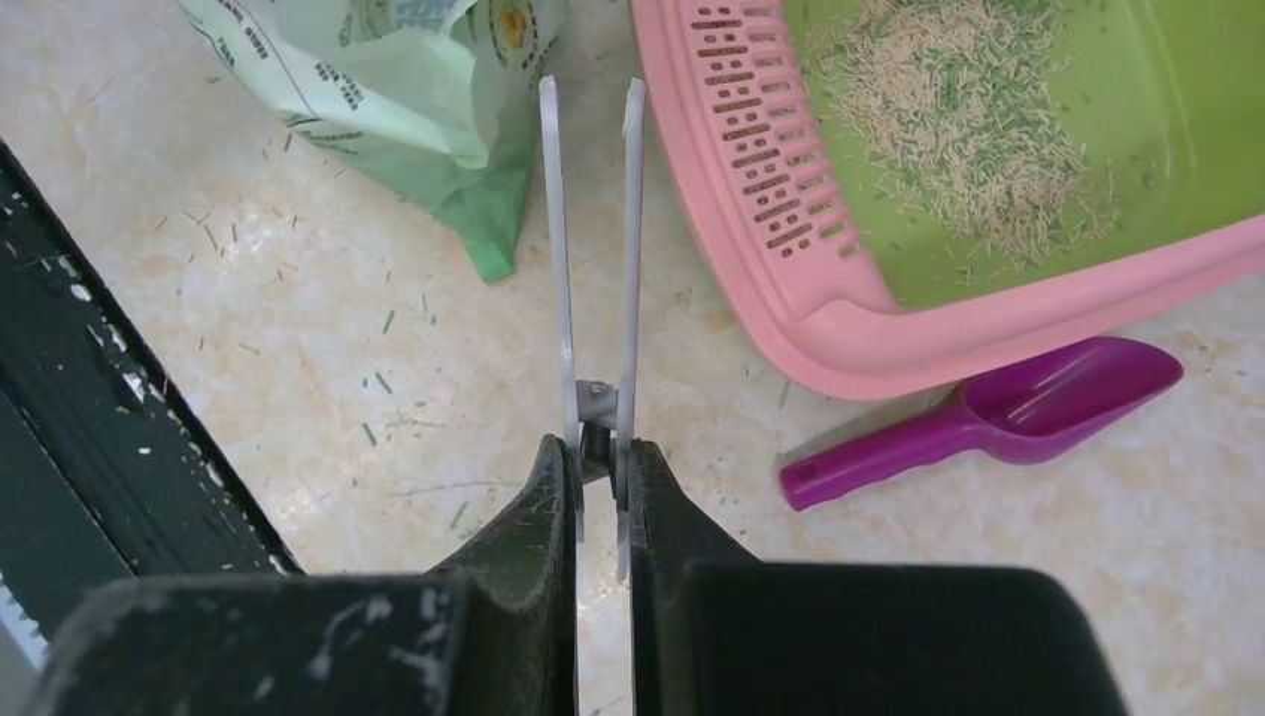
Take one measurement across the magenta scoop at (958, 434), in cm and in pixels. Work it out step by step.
Real size ~ 22.8 cm
Opposite edges: (783, 492), (1179, 363)
Apparent size = sqrt((1179 - 783)**2 + (492 - 363)**2) = 416 px
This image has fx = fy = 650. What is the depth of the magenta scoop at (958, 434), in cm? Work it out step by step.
Depth = focal length * real size / apparent size = 650 * 22.8 / 416 = 35.6 cm
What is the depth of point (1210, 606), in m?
0.406
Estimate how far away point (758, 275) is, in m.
0.293
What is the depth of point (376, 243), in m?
0.372
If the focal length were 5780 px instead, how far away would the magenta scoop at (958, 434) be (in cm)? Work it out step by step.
Depth = focal length * real size / apparent size = 5780 * 22.8 / 416 = 316.8 cm
